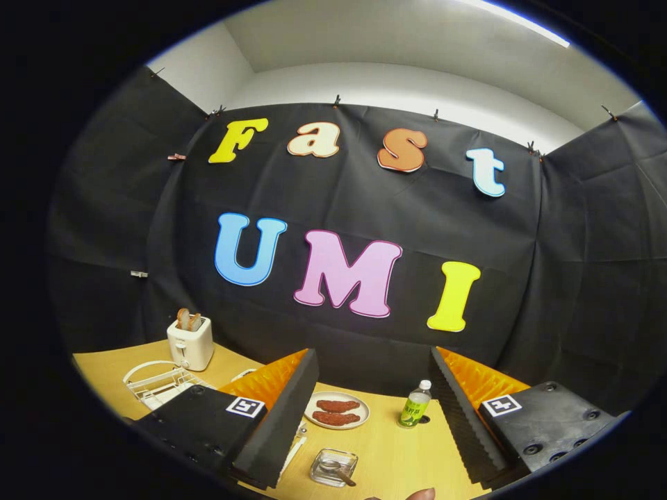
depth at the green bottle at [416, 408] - 41 centimeters
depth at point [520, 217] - 71 centimeters
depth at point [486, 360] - 67 centimeters
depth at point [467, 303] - 71 centimeters
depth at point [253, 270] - 85 centimeters
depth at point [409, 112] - 83 centimeters
